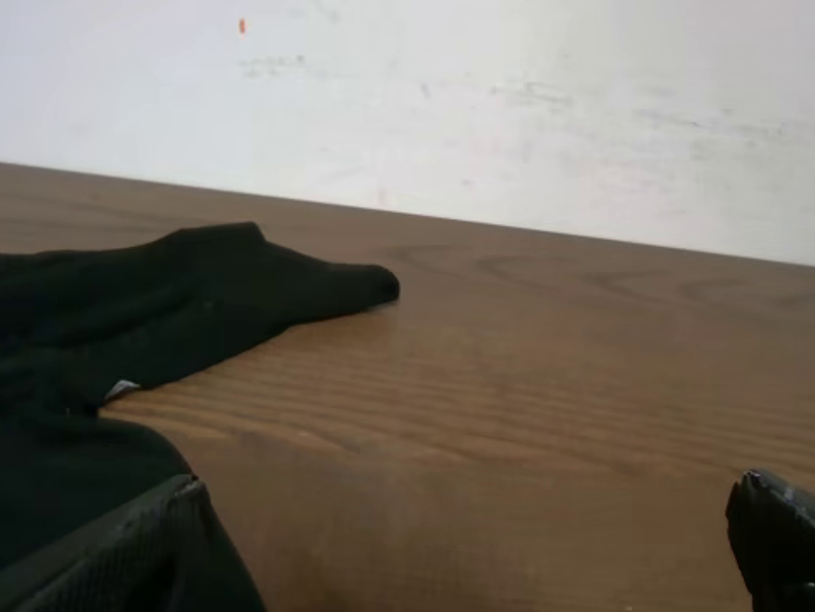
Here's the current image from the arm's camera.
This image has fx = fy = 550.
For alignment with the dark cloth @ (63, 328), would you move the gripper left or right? left
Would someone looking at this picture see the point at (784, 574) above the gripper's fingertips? no
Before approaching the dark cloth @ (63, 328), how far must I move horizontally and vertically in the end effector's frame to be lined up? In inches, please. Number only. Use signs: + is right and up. (-9.8, -3.4)
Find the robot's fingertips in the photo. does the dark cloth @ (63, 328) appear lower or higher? higher
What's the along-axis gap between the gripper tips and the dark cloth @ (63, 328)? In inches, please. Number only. 8.7
